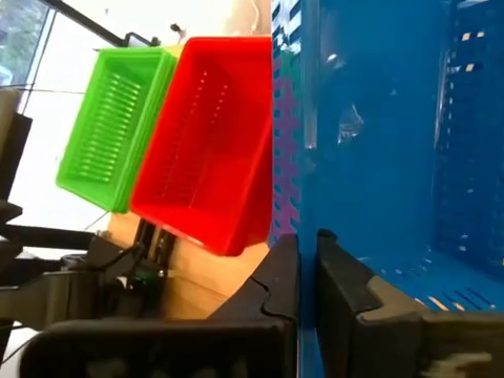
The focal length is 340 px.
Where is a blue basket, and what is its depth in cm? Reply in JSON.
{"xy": [435, 89], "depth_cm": 19.6}
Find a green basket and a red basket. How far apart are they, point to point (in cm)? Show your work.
Green basket: at (131, 75), depth ~ 37.9 cm
Red basket: at (202, 193), depth ~ 31.8 cm
Offset across the image ~ 16.1 cm
Depth offset = 37.9 - 31.8 = 6.1 cm
Straight-line distance = sqrt(offset across the image**2 + depth offset**2) = sqrt(16.1**2 + 6.1**2) = 17.2 cm
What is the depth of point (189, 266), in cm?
52.6
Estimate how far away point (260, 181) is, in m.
0.24
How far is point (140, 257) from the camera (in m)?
0.54
